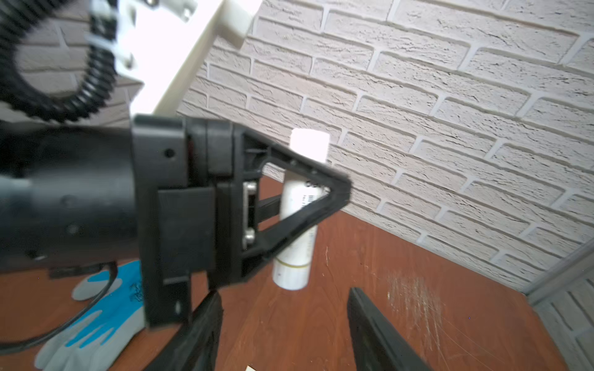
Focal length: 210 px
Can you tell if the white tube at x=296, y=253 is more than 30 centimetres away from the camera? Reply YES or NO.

NO.

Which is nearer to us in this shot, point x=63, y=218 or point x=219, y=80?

point x=63, y=218

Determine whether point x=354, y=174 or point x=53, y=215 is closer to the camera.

point x=53, y=215

